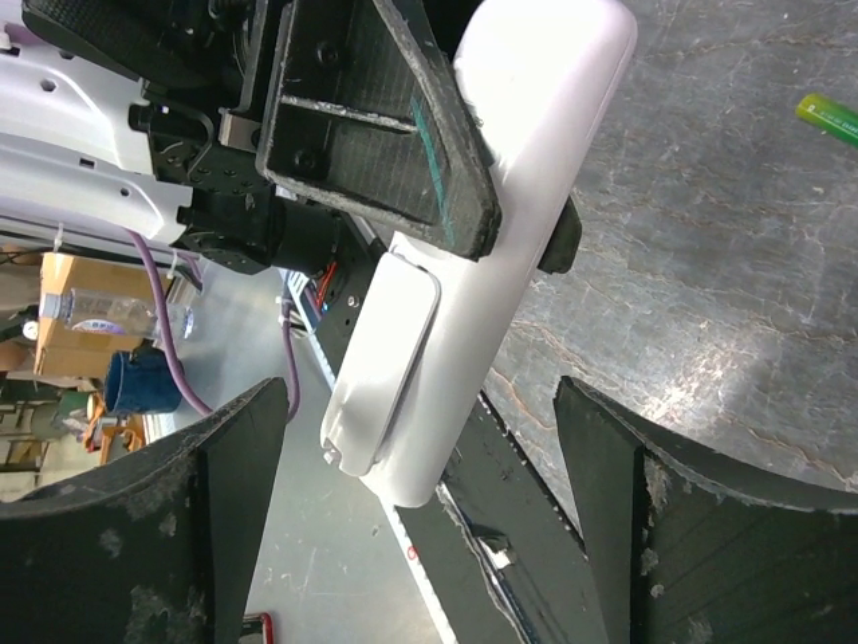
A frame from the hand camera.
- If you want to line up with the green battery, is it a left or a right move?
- right
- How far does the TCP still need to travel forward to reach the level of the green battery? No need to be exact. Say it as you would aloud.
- thirteen centimetres
